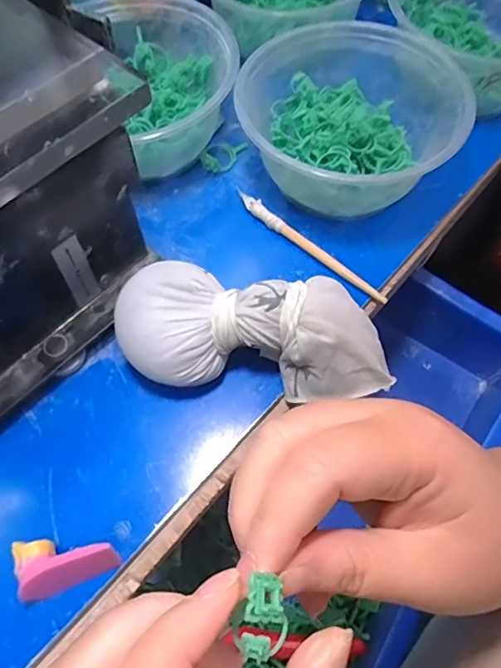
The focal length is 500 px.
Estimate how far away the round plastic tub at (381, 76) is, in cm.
32.1
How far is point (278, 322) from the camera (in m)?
0.24
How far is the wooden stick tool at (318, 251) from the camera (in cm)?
31.1
